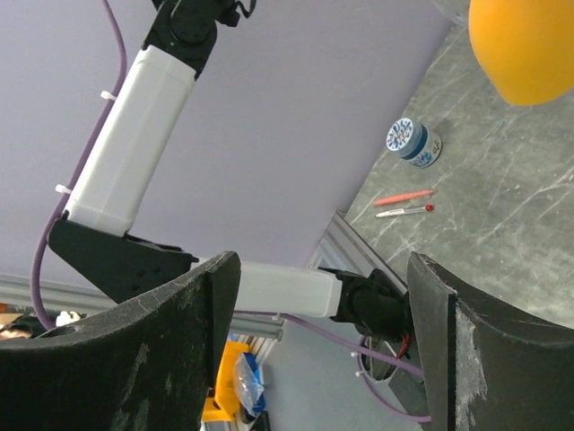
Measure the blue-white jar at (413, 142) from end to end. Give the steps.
Physical span ≈ 8.9 cm
Endpoints: (392, 127), (436, 158)
Span in pixels = √((436 - 392)² + (158 - 127)²) = 54 px
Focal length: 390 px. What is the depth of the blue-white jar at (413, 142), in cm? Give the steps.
Distance = focal length · physical span / span in pixels = 390 · 8.9 / 54 = 64.3 cm
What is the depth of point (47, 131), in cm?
56.1
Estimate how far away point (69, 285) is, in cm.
65.3
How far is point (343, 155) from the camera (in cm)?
77.2
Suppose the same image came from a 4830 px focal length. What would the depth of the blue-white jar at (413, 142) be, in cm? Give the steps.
Distance = focal length · physical span / span in pixels = 4830 · 8.9 / 54 = 796.1 cm
